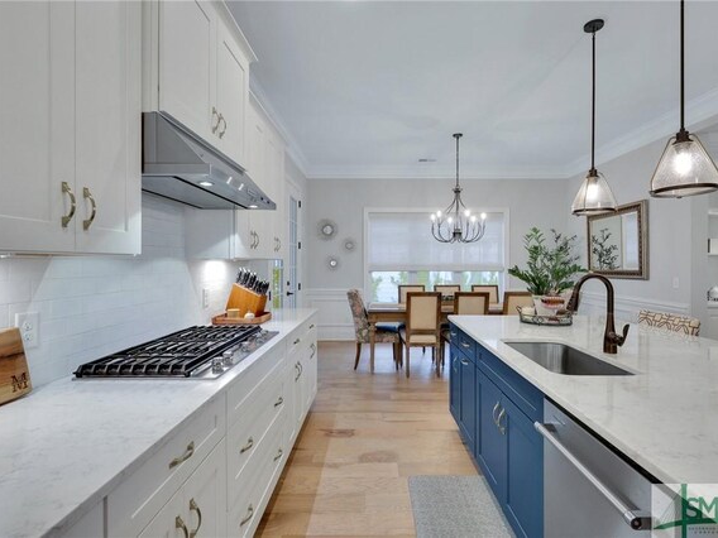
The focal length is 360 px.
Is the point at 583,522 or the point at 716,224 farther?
the point at 716,224

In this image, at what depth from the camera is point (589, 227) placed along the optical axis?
5.28 meters

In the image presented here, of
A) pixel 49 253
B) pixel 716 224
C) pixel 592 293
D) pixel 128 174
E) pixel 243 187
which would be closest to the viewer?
pixel 49 253

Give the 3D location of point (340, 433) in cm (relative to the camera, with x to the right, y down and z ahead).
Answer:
(-14, 129, 284)

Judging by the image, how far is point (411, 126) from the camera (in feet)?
13.9

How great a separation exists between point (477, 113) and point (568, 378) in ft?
10.8

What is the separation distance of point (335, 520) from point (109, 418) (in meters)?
1.38

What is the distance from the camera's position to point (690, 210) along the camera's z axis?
11.6 feet

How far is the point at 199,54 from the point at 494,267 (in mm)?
5403

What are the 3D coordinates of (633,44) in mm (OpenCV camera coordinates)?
(2043, -1664, 2595)

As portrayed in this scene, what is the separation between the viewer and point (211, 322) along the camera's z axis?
8.27ft

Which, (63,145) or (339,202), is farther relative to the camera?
(339,202)

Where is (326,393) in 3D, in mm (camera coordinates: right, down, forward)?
(-320, 1270, 3724)

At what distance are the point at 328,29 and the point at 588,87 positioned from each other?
2.43 m

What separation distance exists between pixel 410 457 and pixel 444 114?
3310 mm

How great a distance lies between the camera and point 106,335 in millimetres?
1631

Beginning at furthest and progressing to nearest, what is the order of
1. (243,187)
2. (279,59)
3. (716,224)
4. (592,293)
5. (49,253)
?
(592,293), (716,224), (279,59), (243,187), (49,253)

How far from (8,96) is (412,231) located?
556cm

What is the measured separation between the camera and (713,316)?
3542 millimetres

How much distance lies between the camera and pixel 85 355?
4.95 ft

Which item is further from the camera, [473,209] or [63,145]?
[473,209]

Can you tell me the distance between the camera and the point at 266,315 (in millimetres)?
2698

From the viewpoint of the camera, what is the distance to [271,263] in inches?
155
